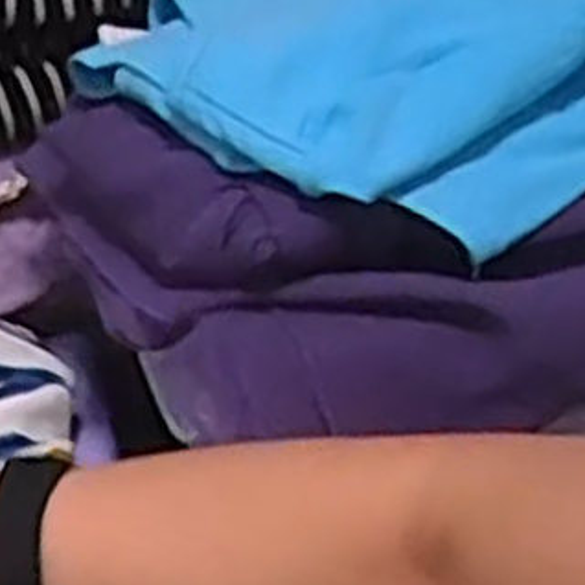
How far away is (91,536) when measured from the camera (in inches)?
17.78

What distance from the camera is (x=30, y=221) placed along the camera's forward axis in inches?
26.65

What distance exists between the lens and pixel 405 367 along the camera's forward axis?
0.53 metres

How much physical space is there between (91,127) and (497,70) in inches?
6.52

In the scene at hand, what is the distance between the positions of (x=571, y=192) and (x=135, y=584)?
0.23 metres

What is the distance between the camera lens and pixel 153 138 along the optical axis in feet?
1.84

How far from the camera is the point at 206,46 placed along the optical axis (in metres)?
0.57

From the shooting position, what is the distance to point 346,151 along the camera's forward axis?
0.52m

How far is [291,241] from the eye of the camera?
51.7 cm

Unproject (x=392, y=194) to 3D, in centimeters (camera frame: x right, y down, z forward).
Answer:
(3.6, -3.5, 51.9)

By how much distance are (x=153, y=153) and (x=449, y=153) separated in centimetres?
11.4

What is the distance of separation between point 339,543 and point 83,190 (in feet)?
0.73

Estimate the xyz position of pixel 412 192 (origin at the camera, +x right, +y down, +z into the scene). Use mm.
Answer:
(43, -36, 520)

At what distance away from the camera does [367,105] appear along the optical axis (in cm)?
52.7

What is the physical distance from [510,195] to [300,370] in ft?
0.33

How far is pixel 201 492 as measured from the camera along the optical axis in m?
0.44

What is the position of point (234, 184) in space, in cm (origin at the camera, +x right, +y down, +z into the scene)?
(-2.2, -4.0, 53.4)

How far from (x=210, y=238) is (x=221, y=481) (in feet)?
0.38
